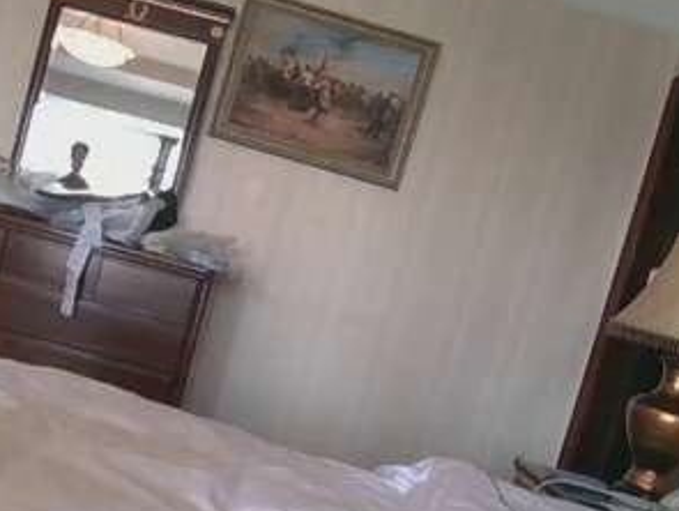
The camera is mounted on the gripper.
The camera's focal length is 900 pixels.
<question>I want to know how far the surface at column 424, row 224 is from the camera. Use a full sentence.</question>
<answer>The camera is separated from the surface at column 424, row 224 by 12.6 feet.</answer>
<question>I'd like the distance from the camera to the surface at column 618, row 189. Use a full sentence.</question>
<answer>In this image, the depth of the surface at column 618, row 189 is roughly 12.8 feet.</answer>
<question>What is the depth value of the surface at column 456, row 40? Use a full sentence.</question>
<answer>The scene depth at the surface at column 456, row 40 is 12.6 feet.</answer>
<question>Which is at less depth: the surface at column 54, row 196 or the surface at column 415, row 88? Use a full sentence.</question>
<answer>In the comparison between the surface at column 54, row 196 and the surface at column 415, row 88, the closer to the camera is the surface at column 54, row 196.</answer>
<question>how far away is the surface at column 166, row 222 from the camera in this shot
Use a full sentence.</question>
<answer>In this image, the depth of the surface at column 166, row 222 is roughly 11.7 feet.</answer>
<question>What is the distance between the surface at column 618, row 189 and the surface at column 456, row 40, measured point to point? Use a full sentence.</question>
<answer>The surface at column 618, row 189 and the surface at column 456, row 40 are 3.0 feet apart.</answer>
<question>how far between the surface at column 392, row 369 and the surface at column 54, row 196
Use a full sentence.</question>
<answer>The distance of the surface at column 392, row 369 from the surface at column 54, row 196 is about 5.1 feet.</answer>
